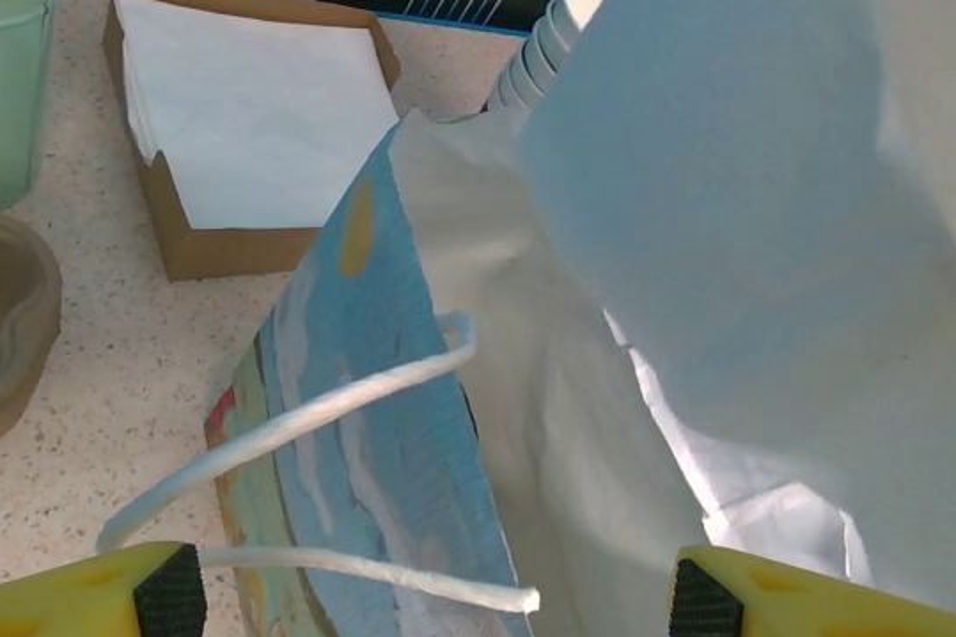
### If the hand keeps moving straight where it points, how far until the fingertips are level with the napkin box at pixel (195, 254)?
around 31.7 cm

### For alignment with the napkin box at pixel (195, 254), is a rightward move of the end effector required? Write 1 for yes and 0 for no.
0

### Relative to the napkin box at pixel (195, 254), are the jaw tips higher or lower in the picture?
lower

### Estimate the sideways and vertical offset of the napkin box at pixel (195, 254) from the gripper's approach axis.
14.2 cm to the left, 7.7 cm down

